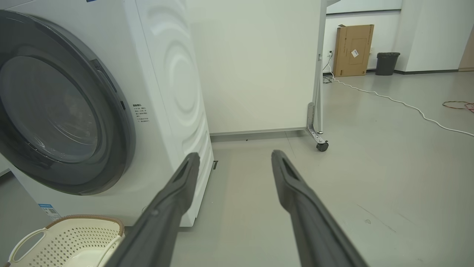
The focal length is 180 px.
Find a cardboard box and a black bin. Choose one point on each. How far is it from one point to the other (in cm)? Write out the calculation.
Cardboard box: at (353, 48), depth ≈ 246.2 cm
Black bin: at (387, 63), depth ≈ 251.1 cm
Difference in the image plane ≈ 55.6 cm
Depth difference = 251.1 − 246.2 = 4.9 cm
Distance = √(difference in the image plane² + depth difference²) = √(55.6² + 4.9²) = 55.8 cm
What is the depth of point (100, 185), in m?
0.499
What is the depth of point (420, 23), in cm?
222.6
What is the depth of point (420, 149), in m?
0.911
